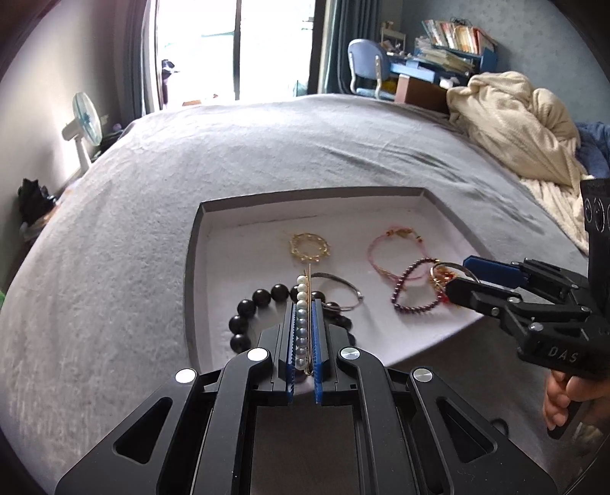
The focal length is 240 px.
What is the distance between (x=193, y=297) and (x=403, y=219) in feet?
0.844

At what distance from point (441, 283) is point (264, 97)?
2657mm

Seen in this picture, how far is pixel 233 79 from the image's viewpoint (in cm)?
187.4

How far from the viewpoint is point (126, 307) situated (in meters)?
0.160

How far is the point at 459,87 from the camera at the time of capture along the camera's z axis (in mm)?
765

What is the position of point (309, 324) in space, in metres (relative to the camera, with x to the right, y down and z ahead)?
(0.002, 0.035, 0.109)

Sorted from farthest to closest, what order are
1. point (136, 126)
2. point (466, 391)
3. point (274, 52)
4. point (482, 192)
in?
point (274, 52), point (136, 126), point (482, 192), point (466, 391)

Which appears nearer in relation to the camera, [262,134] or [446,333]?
[446,333]

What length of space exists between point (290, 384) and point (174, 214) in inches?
10.08

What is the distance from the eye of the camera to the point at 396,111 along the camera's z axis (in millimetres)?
829

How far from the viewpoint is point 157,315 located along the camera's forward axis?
16.2 cm

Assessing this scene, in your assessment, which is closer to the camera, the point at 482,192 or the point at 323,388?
the point at 323,388

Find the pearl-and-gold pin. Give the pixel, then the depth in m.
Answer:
(302,304), 0.122 m

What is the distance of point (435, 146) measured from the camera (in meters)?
0.592

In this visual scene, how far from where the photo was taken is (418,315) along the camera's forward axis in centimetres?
18.6

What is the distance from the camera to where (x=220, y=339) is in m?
0.156

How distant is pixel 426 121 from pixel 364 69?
0.596 metres

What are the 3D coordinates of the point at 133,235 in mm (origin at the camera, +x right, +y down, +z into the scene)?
(-202, -19, 222)
